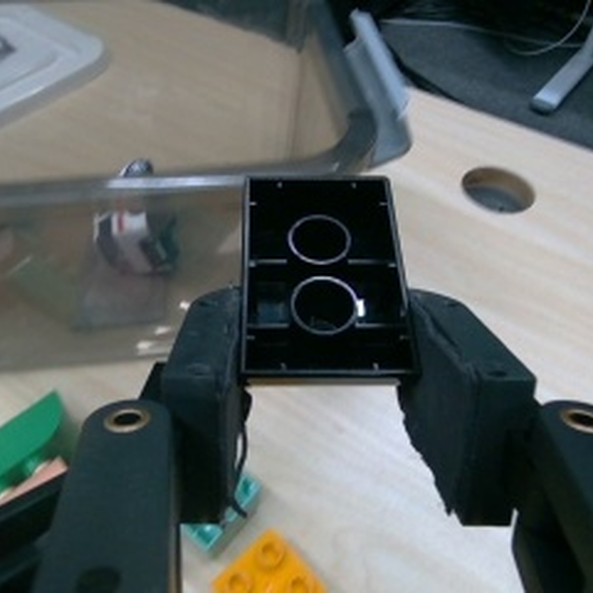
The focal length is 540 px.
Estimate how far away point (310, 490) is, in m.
0.240
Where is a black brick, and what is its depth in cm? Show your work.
Position in the image: (322, 273)
Opposite edges: (244, 279), (404, 276)
Size in the image = sqrt((404 - 244)^2 + (279 - 276)^2) = 160 px
Real size ≈ 2.9 cm
Distance from the camera = focal length * real size / size in the image = 540 * 2.9 / 160 = 9.8 cm
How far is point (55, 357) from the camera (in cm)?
26.5
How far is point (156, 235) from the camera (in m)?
0.198
